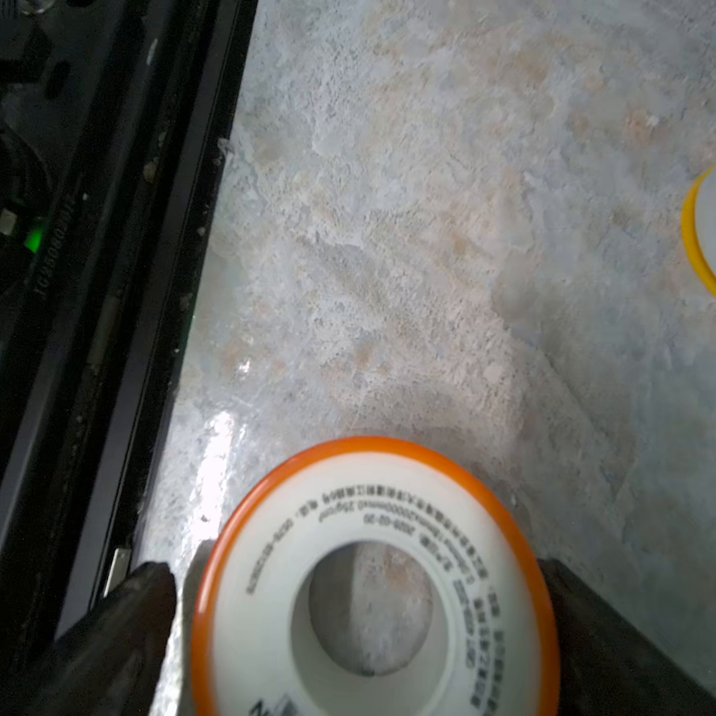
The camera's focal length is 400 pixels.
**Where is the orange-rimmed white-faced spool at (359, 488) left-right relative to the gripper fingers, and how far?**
Approximately 3mm to the right.

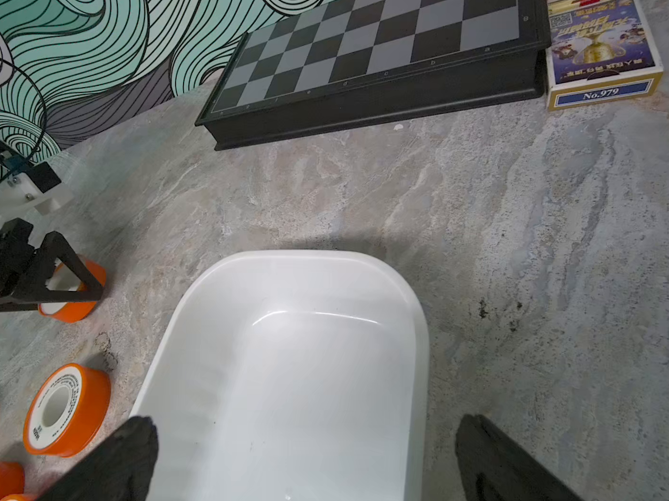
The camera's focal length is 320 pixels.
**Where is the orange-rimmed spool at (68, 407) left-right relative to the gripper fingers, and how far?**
Approximately 203mm to the left.

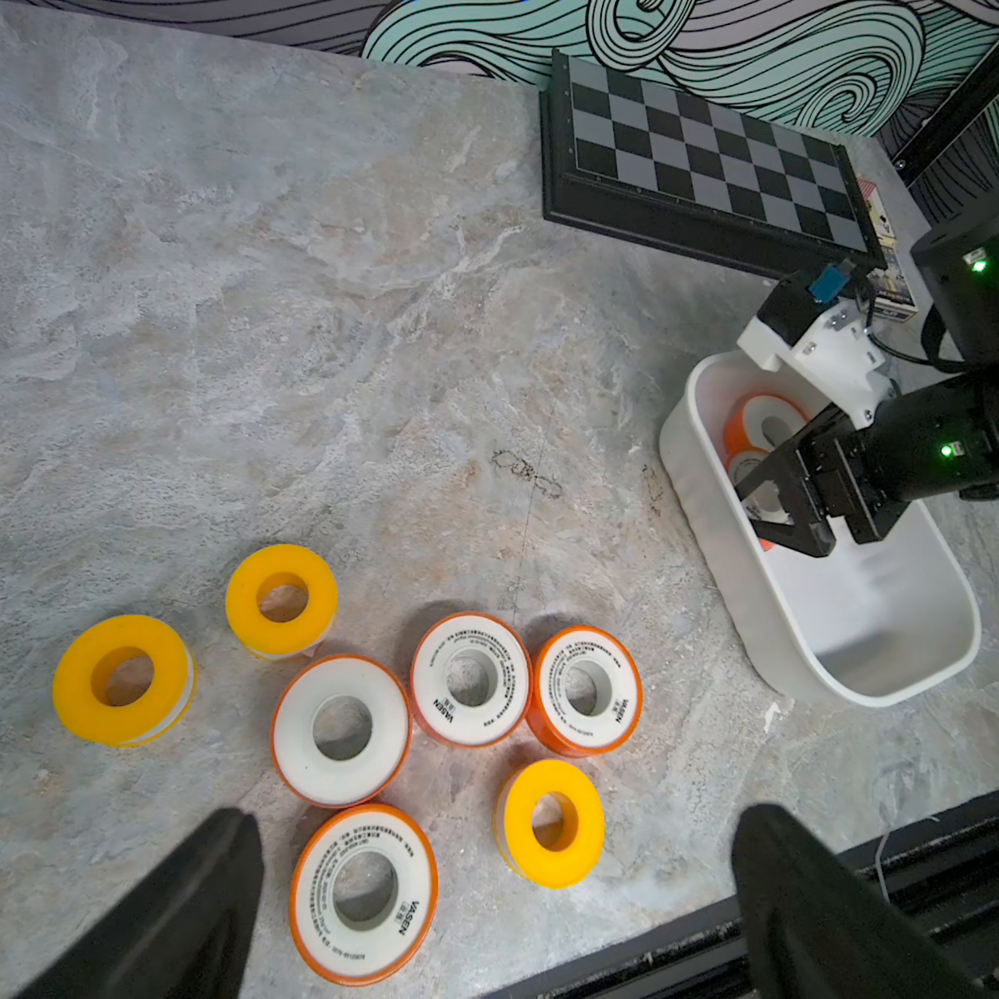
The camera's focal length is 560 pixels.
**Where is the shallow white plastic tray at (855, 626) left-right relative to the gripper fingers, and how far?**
Approximately 272mm to the right.

